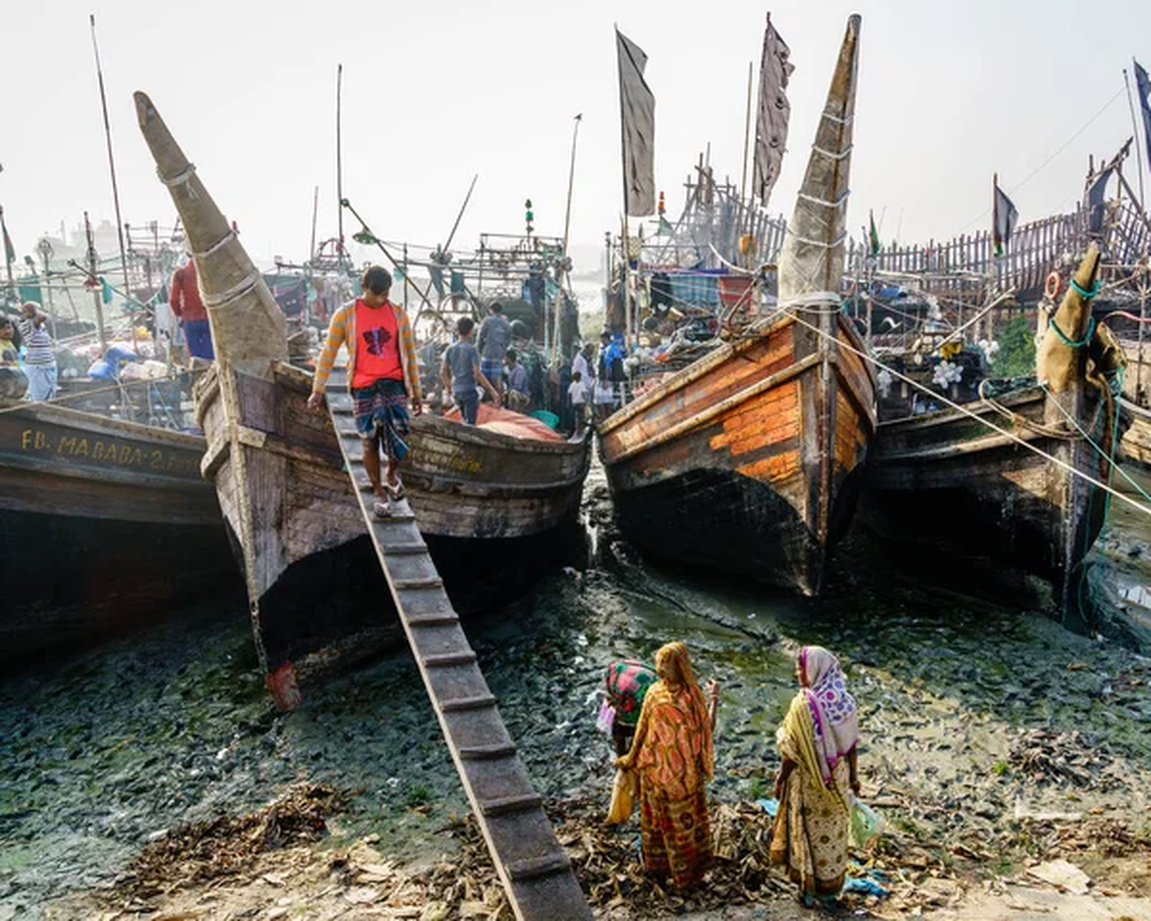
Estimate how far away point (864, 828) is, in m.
4.062
